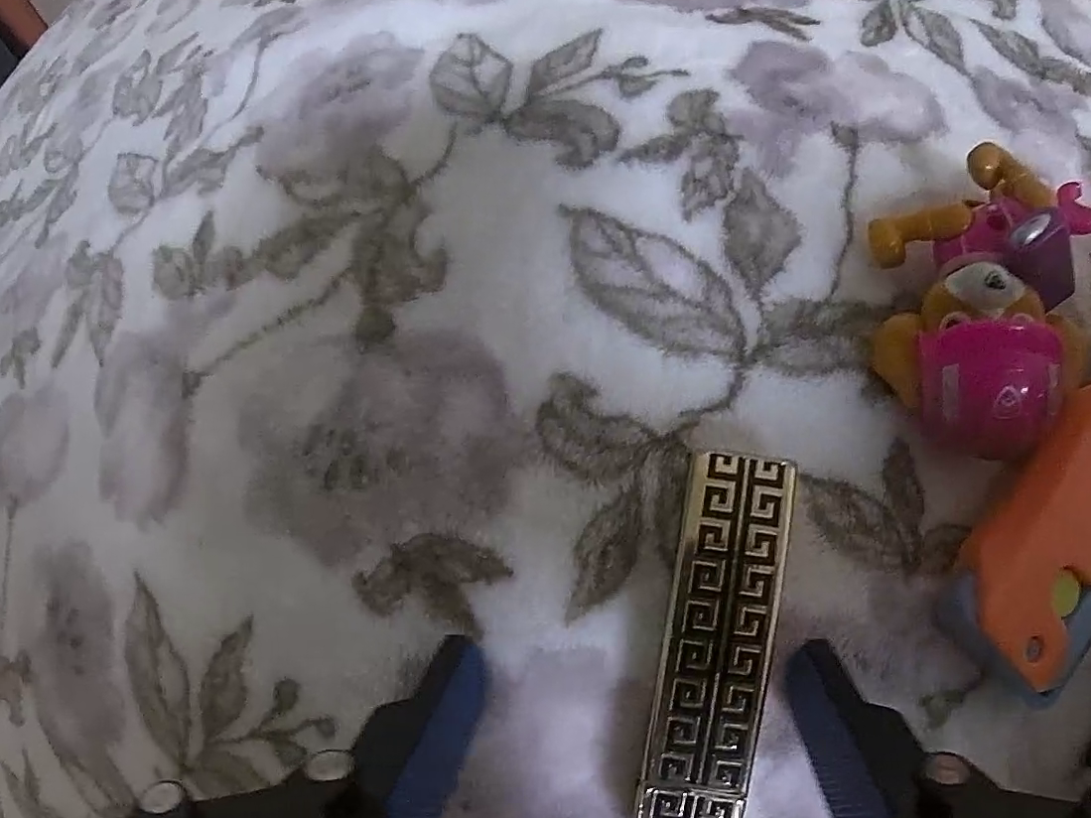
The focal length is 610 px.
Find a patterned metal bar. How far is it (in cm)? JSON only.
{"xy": [710, 694], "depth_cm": 11.3}
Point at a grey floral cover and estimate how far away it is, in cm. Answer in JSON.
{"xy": [324, 317], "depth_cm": 13.7}
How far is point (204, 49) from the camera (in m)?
0.167
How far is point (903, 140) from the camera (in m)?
0.143
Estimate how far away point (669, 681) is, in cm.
11.4
